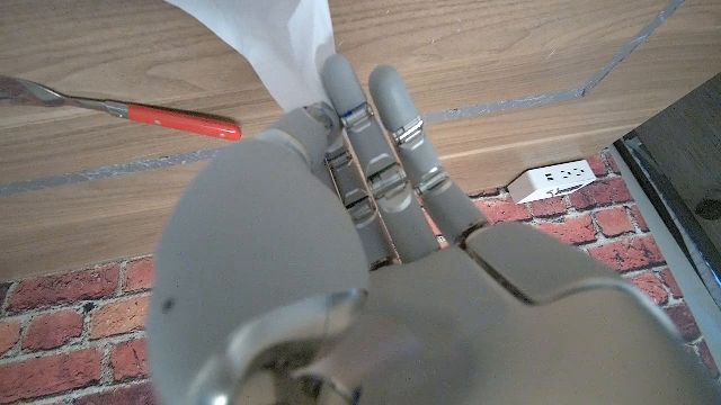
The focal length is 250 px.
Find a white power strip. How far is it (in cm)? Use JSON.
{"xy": [552, 177], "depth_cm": 52.6}
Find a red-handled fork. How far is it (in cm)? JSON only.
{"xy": [181, 120], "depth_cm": 22.7}
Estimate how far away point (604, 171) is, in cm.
64.3
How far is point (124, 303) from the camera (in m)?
0.478
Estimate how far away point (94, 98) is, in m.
0.205
